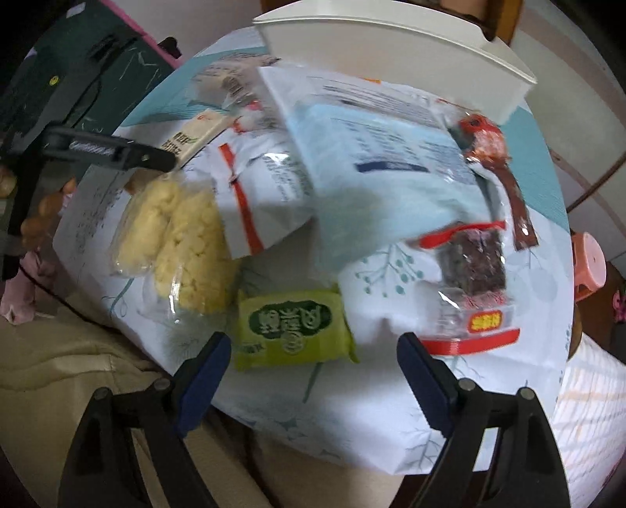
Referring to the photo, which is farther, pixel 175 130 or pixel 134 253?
pixel 175 130

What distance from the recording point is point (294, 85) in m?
0.104

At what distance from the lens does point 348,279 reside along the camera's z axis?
0.151 meters

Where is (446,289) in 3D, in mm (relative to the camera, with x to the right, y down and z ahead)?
(86, 13, 138)

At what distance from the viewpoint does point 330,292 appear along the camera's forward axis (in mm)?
133

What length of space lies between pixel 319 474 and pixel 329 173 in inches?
7.02

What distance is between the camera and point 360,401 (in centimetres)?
12.8

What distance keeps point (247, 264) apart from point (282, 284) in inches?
1.14

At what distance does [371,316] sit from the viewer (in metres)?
0.143

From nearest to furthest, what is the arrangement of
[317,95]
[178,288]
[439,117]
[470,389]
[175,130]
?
[470,389] → [317,95] → [178,288] → [439,117] → [175,130]

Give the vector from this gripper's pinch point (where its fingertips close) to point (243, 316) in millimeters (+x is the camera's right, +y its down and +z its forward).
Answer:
(-41, -10, 2)

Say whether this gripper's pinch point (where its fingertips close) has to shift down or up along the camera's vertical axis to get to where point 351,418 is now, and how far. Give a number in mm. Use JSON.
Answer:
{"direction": "down", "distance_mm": 56}

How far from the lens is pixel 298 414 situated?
0.129m

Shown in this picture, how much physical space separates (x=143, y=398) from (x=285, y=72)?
0.177 metres

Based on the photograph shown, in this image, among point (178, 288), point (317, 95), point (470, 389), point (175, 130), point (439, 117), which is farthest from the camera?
point (175, 130)

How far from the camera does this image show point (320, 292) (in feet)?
0.433

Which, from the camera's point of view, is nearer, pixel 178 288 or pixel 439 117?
pixel 178 288

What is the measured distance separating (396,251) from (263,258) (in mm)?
89

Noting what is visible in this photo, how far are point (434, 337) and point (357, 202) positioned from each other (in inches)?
3.94

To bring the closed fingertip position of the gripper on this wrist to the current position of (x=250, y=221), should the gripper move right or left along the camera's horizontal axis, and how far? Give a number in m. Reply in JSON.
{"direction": "left", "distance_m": 0.035}

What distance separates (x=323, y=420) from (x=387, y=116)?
18.8cm

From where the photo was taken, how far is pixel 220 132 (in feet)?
0.656

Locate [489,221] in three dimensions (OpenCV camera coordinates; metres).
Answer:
(0.124, -0.033, 0.133)

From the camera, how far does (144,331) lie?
14.6cm

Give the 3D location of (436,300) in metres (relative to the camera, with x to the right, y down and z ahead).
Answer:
(0.080, 0.021, 0.140)

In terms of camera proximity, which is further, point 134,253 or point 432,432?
point 134,253

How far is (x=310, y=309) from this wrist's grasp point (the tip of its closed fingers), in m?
0.015
